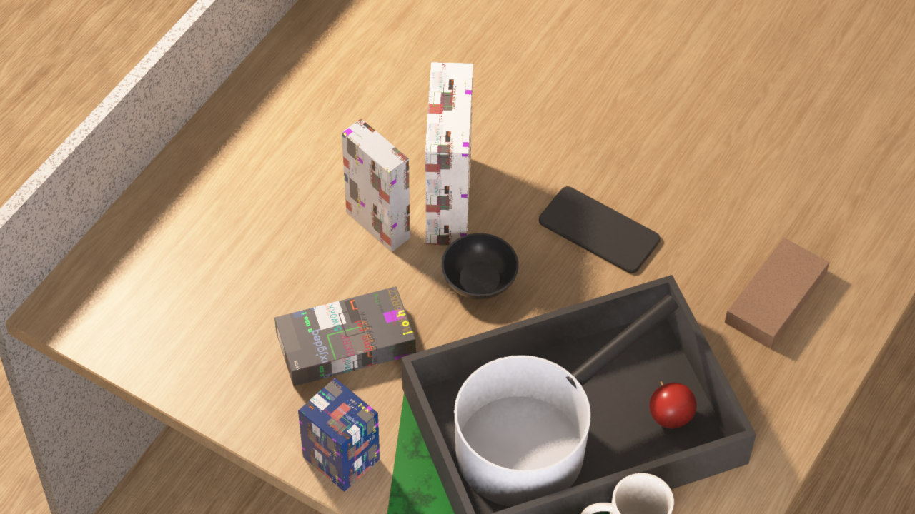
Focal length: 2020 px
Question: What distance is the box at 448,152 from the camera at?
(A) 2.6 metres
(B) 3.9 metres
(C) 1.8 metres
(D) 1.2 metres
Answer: (A)

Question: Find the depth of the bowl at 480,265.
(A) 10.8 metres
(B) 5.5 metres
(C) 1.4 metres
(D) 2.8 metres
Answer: (D)

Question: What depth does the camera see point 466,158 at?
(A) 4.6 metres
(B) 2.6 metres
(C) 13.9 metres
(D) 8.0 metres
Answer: (B)

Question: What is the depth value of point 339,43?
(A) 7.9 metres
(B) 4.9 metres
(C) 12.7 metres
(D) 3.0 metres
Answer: (D)

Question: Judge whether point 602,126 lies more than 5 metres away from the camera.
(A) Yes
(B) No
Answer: (B)

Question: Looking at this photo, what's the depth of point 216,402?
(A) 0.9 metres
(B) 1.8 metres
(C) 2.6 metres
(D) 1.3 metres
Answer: (C)

